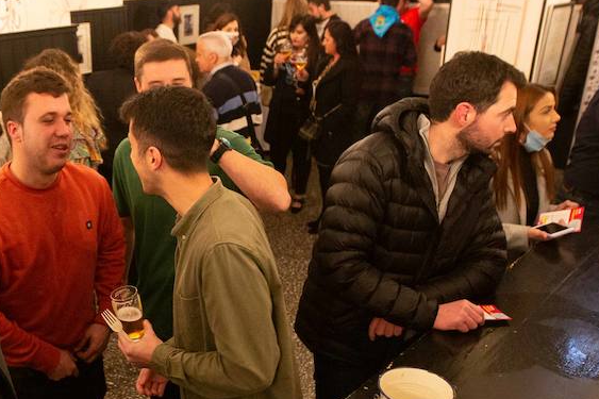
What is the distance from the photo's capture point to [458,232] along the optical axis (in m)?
2.33

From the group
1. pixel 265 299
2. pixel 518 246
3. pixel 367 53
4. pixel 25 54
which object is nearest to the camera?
pixel 265 299

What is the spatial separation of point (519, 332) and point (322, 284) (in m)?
0.61

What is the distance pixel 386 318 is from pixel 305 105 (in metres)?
4.29

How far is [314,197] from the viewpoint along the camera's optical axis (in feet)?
21.7

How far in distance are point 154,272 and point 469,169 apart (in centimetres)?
112

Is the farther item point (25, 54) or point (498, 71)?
point (25, 54)

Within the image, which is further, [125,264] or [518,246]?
[518,246]

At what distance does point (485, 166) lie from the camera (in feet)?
7.77

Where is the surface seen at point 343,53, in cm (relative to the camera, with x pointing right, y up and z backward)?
(30, 122, -586)

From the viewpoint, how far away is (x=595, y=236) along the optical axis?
297 centimetres

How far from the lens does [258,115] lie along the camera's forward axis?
5246 millimetres

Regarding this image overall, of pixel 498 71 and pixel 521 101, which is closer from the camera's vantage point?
pixel 498 71

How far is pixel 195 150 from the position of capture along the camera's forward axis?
172 centimetres

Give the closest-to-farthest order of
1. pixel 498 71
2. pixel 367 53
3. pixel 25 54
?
pixel 498 71
pixel 25 54
pixel 367 53

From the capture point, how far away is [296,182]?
636 cm

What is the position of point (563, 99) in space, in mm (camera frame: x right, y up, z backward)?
(2263, 869, -6727)

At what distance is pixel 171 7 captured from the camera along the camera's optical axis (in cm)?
766

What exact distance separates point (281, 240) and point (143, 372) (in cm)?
351

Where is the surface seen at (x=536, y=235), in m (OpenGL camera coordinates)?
(0.88, -0.16, -2.84)

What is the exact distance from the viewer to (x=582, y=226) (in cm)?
308

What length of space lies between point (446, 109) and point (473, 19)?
3316mm

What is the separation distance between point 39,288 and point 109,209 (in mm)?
404
